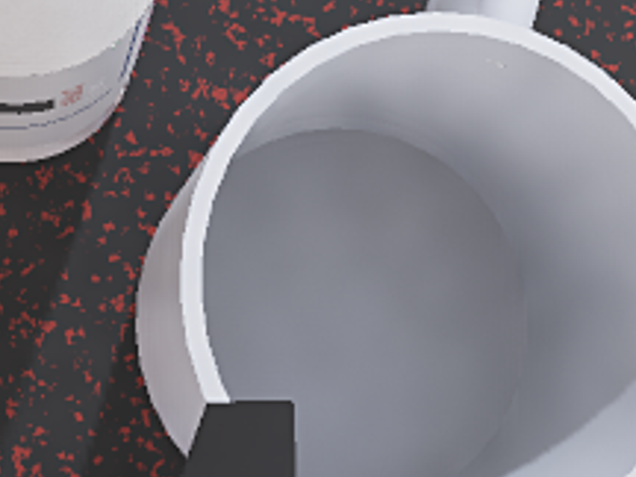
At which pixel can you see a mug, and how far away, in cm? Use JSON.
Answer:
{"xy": [443, 272], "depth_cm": 29.6}

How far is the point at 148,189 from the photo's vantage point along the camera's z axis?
29.0 cm

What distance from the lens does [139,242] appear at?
28.8cm

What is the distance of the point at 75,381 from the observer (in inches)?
11.11

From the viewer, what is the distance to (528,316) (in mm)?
298
